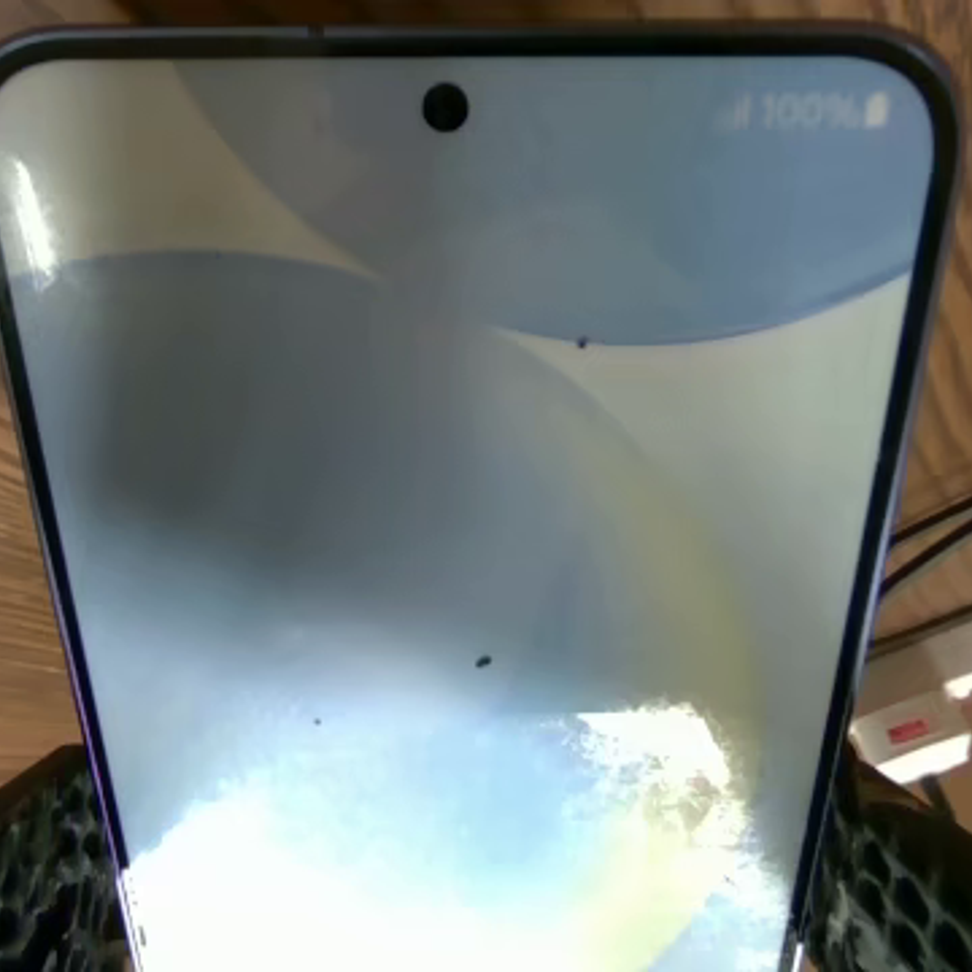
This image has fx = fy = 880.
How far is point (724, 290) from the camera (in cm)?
6.9
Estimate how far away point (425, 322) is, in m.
0.071
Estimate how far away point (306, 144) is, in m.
0.067
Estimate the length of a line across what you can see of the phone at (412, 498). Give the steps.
True size ≈ 7.6 cm
Opposite edges: (33, 498), (892, 498)
Size in pixels = 892 − 33 = 859 px
